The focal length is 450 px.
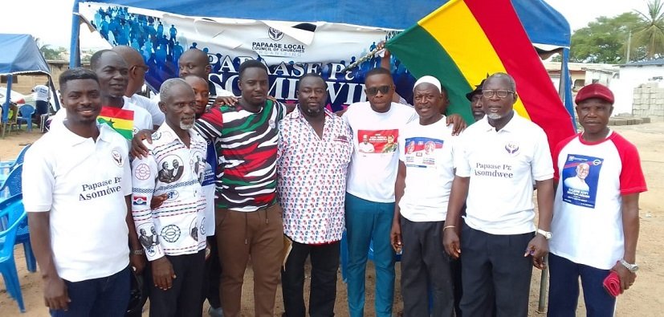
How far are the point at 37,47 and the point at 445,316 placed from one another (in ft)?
53.5

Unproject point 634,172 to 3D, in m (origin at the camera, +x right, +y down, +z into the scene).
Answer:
(1.65, 0.07, 2.46)

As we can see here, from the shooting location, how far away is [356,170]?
3.26 m

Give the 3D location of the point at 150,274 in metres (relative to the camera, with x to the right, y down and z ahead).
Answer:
(-1.00, 0.64, 2.48)

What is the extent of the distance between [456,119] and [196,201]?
1.71 meters

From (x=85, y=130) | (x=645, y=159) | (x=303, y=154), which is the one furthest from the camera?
(x=645, y=159)

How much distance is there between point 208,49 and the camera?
4039 millimetres

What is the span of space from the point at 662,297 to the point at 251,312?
4.00 meters

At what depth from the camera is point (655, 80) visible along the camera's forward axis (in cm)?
2725

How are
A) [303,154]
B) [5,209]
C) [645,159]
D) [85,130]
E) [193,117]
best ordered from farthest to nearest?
[645,159] → [5,209] → [303,154] → [193,117] → [85,130]

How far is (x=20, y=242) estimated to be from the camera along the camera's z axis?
4078 millimetres

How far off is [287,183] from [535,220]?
4987mm

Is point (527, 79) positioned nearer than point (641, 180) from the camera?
No

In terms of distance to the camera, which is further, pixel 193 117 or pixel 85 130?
pixel 193 117

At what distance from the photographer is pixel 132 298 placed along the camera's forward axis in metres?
2.76

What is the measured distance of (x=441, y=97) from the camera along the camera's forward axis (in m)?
3.09

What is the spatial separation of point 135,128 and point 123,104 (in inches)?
6.0

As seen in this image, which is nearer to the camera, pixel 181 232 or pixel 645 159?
pixel 181 232

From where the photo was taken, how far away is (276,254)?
121 inches

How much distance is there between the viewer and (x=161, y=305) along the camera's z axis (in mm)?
2514

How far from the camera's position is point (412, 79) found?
440 centimetres

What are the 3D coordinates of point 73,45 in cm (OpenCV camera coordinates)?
(-215, -94, 377)

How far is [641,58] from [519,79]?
49010 millimetres
